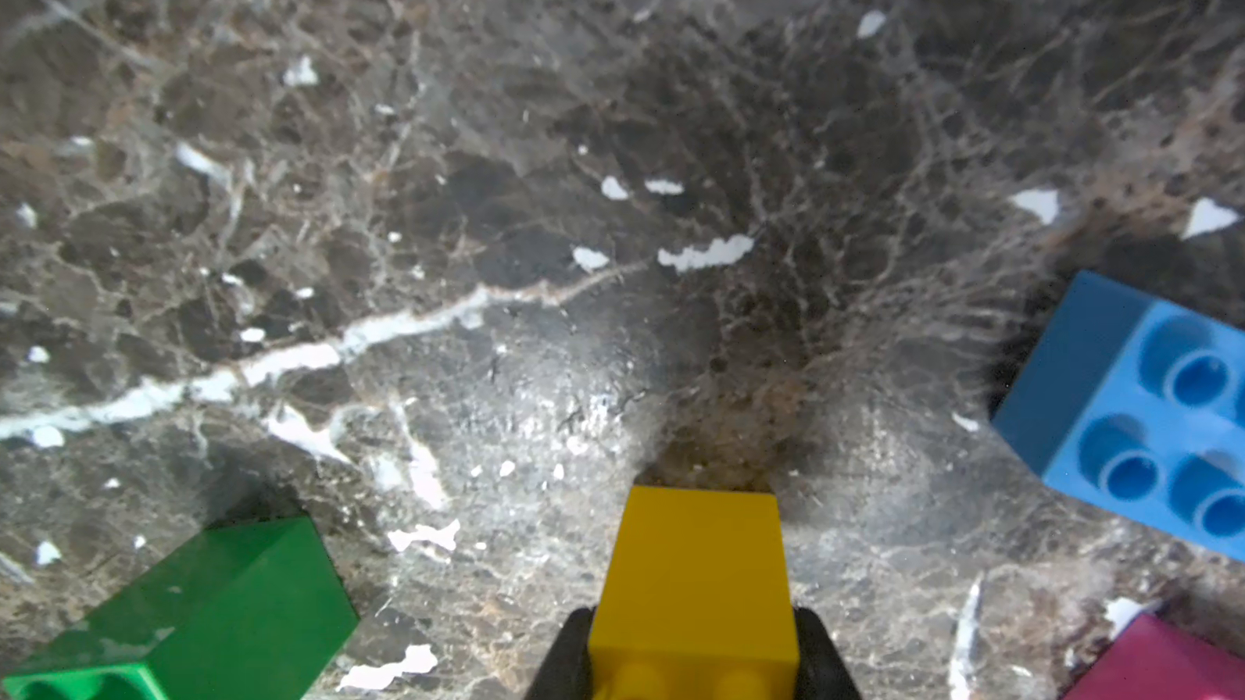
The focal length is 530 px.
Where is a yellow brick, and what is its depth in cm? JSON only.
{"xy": [692, 633], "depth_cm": 7.9}
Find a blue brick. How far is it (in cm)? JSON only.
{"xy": [1160, 415], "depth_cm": 8.3}
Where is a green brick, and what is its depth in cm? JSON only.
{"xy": [160, 694], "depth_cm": 9.4}
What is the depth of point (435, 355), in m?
0.11
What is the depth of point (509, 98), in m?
0.09
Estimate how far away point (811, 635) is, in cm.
8.2
